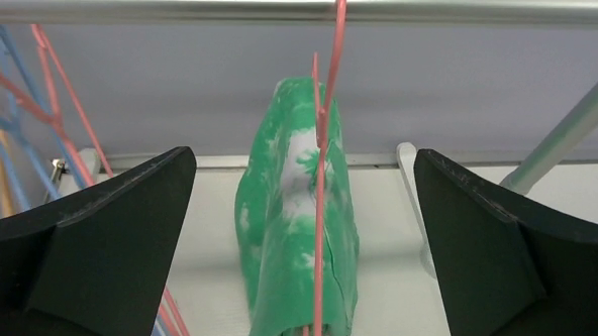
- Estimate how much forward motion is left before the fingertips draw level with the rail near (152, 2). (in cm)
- 6.6 cm from the fingertips.
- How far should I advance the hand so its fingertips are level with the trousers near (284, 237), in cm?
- 3.8 cm forward.
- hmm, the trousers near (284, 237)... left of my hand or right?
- Left, as far as I can tell.
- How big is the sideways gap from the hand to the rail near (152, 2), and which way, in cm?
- My estimate is 6.9 cm left.
